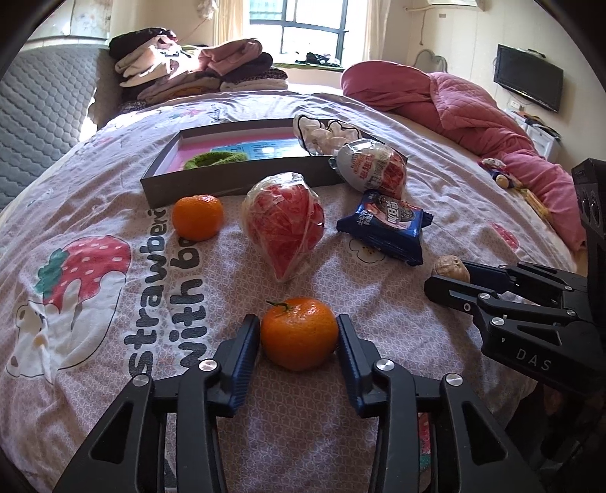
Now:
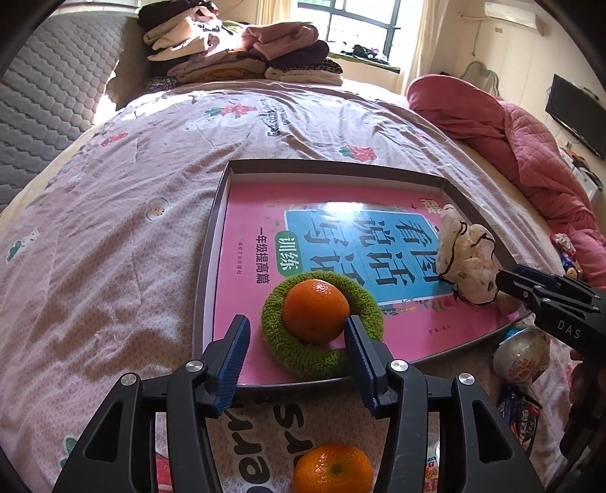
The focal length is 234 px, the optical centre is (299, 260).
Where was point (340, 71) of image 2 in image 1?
[285, 77]
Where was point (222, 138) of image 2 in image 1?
[180, 127]
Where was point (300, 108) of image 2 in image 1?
[239, 105]
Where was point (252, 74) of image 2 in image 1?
[209, 90]
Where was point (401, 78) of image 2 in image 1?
hidden
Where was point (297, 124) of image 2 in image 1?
[234, 114]
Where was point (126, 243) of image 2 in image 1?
[117, 174]
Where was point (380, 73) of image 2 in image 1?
[331, 76]
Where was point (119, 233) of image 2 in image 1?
[113, 171]
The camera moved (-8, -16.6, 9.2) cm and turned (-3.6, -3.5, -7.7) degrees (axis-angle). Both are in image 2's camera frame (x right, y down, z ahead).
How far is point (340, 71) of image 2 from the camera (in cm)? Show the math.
Same point in image 1: (285, 77)
Lens distortion: too large to triangulate
Estimated depth ≈ 90.3 cm
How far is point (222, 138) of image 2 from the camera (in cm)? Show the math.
Same point in image 1: (180, 127)
Lens distortion: too large to triangulate
Estimated depth ≈ 32.5 cm
